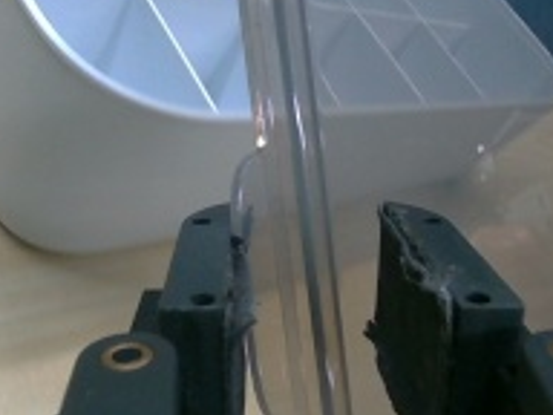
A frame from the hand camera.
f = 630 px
camera-to-box at <84, 154> distance (inches): 6
farther from camera (pixel <38, 347> vs pixel <145, 272>): pixel <145, 272>
more remote of pixel <10, 217> and pixel <465, 315>: pixel <10, 217>
camera range to pixel <10, 44> (inches): 6
pixel <87, 237> distance from lens (inches): 8
depth to pixel <430, 327> (inches): 3
